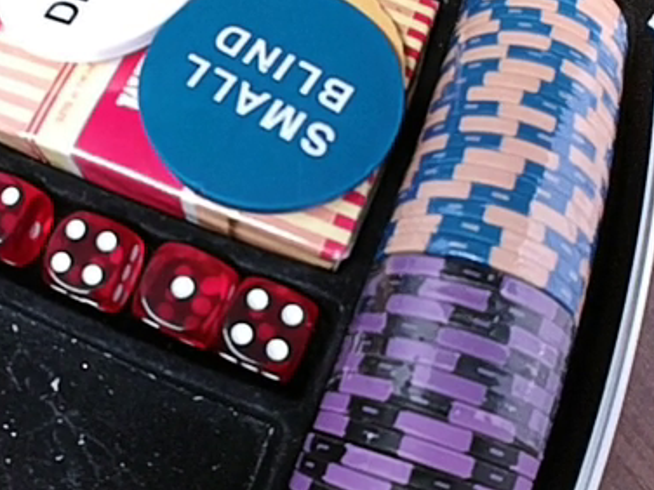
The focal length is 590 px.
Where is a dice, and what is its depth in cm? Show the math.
Position in the image: (96, 256)
Endpoints: (76, 300), (111, 222)
Size in the image = √((111 - 76)² + (300 - 222)²) = 85 px
True size ≈ 1.6 cm
Distance from the camera = focal length · true size / size in the image = 590 · 1.6 / 85 = 11.1 cm
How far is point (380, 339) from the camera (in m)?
0.090
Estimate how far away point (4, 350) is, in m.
0.115
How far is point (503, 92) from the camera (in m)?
0.096
